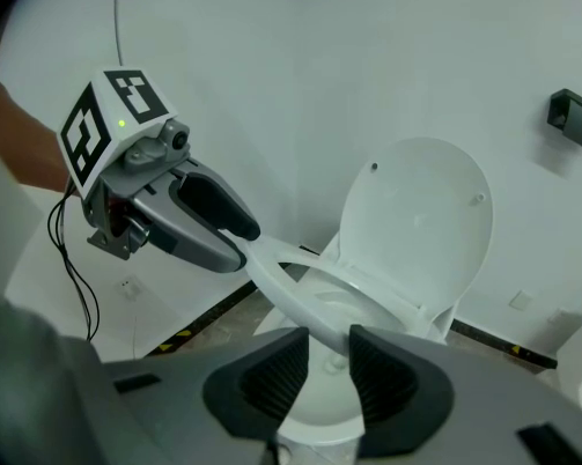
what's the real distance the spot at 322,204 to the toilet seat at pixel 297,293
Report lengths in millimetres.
My estimate is 845 mm.
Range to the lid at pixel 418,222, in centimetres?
Around 33.7 cm.
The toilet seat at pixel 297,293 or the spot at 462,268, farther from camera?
That would be the spot at 462,268.
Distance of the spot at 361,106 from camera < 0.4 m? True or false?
False
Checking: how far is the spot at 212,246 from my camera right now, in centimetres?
It's about 12.3 cm away.
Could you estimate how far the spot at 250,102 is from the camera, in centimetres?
Roughly 63.9 cm from the viewpoint.
